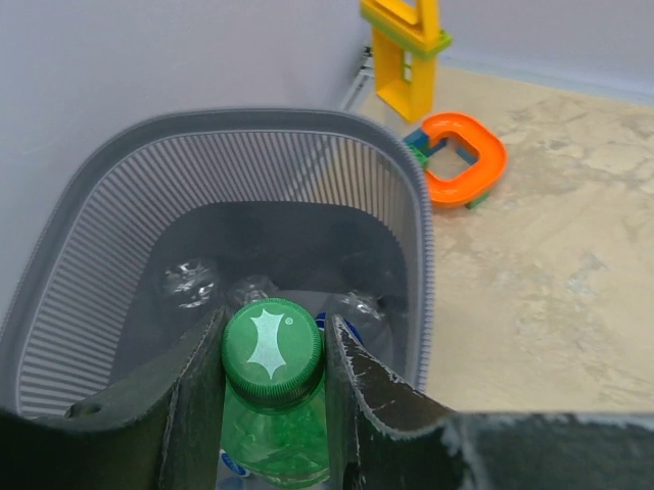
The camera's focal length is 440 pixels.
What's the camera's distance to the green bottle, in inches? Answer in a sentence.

I'd estimate 4.7 inches.

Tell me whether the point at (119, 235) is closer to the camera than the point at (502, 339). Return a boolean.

True

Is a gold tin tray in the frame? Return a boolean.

False

